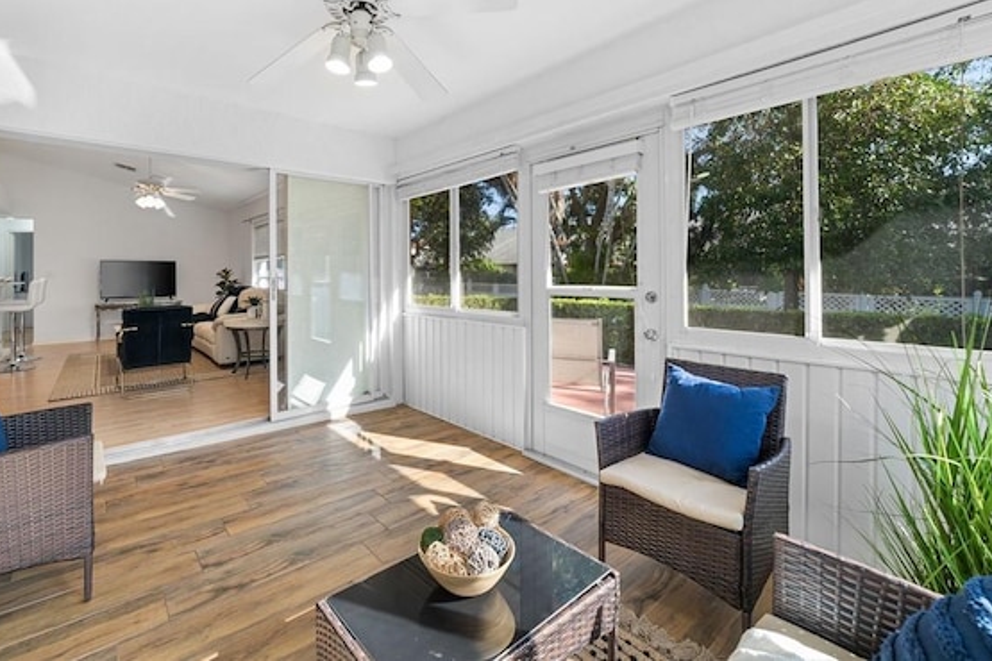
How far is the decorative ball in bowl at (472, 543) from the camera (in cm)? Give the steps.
Endpoints: (432, 577), (500, 510)
True size ≈ 25.2 cm
Size in the image = √((500 - 432)² + (577 - 510)²) = 95 px
Focal length ≈ 460 px
Depth = focal length · true size / size in the image = 460 · 25.2 / 95 = 122.0 cm
